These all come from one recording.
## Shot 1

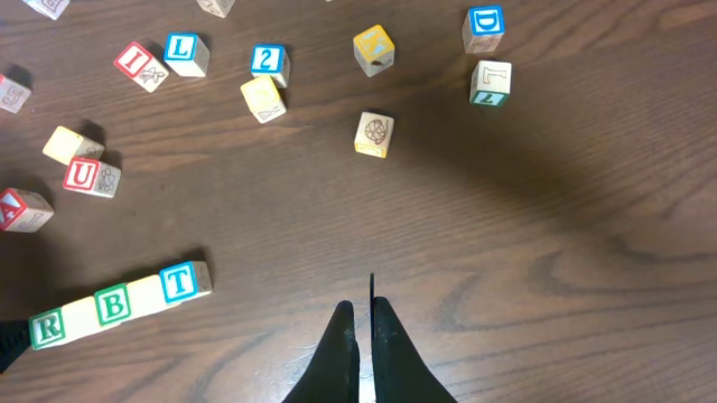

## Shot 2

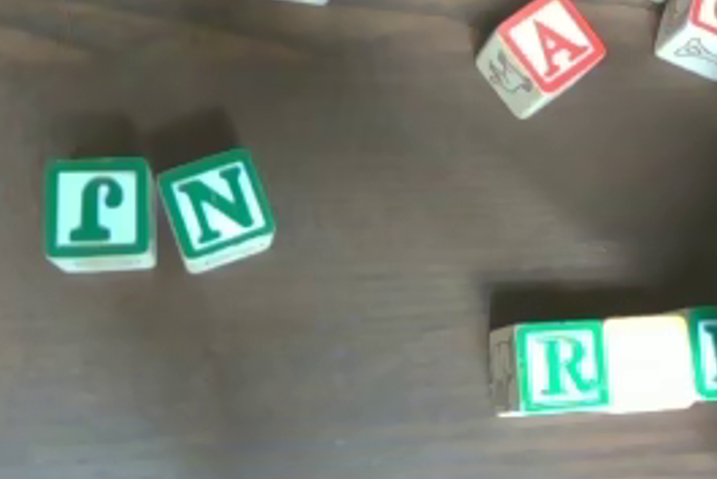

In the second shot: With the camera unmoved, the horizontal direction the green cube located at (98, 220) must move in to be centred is right.
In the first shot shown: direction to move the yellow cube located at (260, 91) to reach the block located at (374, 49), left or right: right
